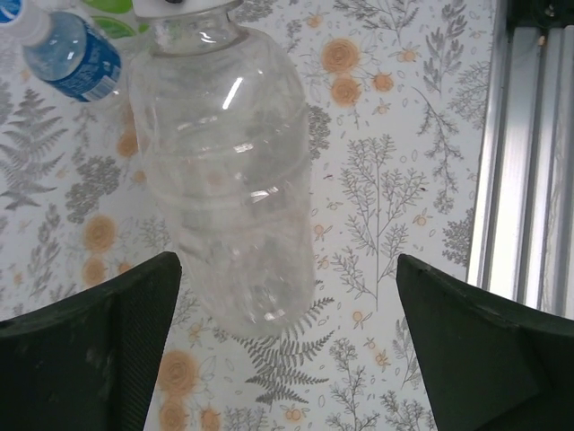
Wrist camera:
Q: Quick check: fingertips to the bottle at pixel (66, 54), along the approach axis, how far?
A. 43.2 cm
B. 92.8 cm
C. 20.1 cm
A: C
Q: left or right for the bottle at pixel (66, 54)
A. left
B. right
A: A
